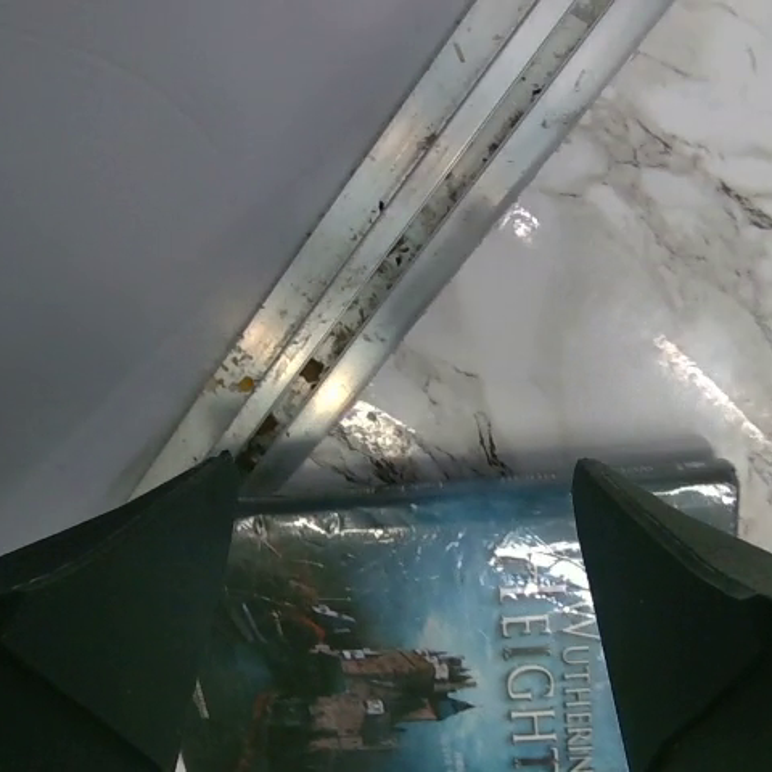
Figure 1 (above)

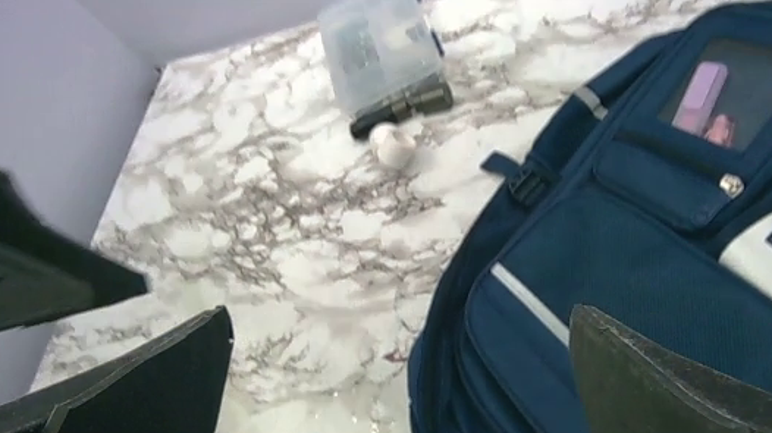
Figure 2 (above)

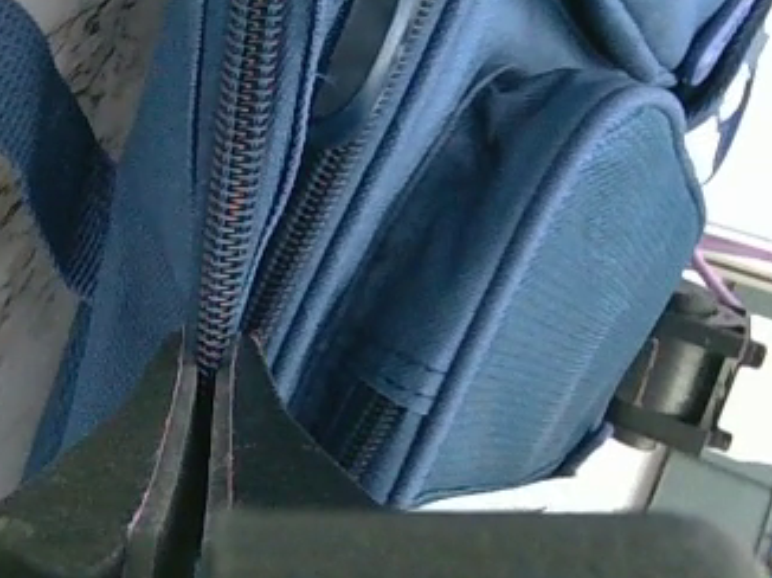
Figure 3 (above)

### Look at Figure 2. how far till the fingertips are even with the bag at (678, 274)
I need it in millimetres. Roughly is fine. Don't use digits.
One hundred forty-nine millimetres

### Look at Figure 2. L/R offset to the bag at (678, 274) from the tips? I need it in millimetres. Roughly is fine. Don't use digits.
Right: one hundred seventy-seven millimetres

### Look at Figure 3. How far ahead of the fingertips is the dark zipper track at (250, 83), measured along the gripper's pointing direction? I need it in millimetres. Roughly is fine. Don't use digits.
Ten millimetres

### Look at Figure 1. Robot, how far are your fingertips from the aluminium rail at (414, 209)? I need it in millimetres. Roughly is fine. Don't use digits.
One hundred two millimetres

